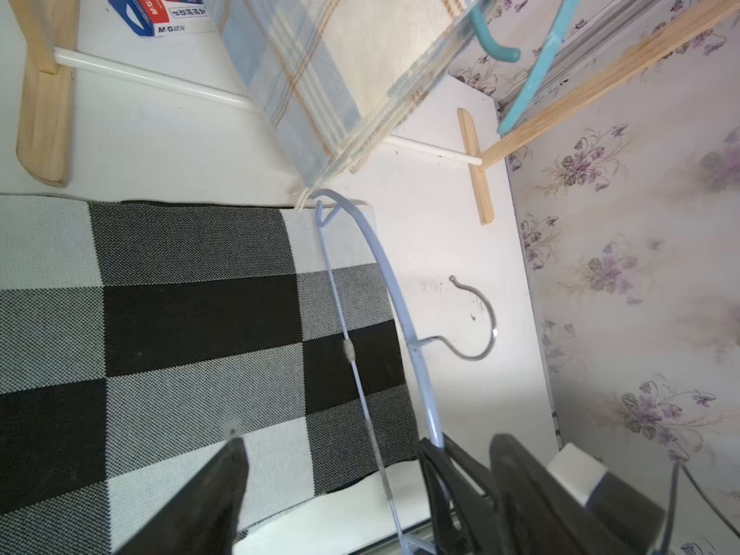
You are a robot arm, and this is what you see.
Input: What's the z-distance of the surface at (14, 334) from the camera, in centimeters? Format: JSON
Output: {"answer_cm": 23.9}
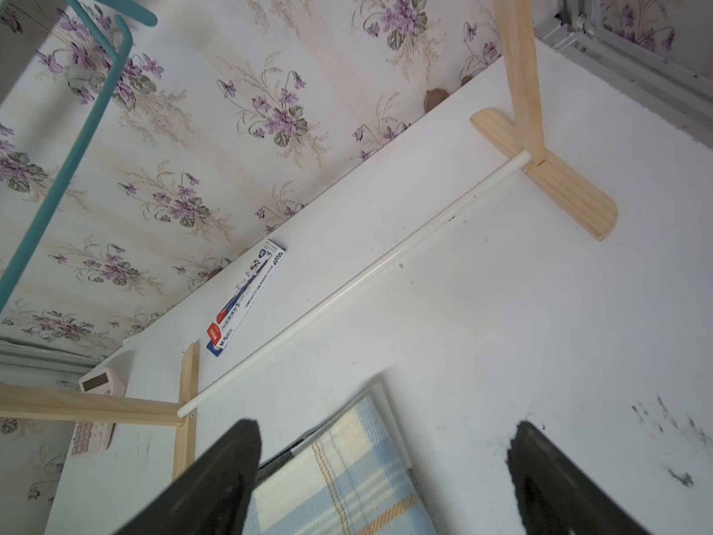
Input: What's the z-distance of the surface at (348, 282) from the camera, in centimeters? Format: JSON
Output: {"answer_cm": 40.0}
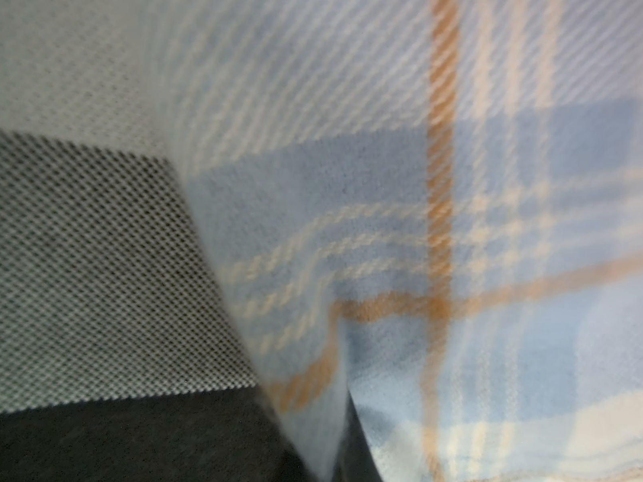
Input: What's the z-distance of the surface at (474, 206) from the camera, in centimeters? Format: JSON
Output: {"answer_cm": 6.2}
